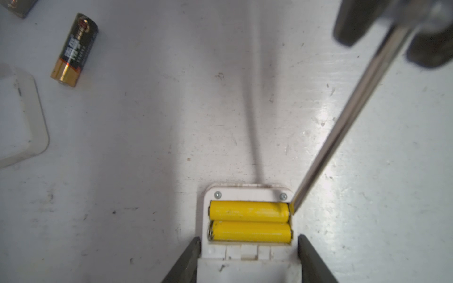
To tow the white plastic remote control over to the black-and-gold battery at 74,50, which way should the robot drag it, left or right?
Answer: left
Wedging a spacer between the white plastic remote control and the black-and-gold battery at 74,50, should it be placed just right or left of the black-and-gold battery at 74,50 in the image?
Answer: right
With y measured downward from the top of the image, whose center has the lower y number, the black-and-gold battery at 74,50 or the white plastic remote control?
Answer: the black-and-gold battery
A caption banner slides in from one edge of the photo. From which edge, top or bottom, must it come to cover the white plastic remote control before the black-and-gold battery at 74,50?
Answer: bottom
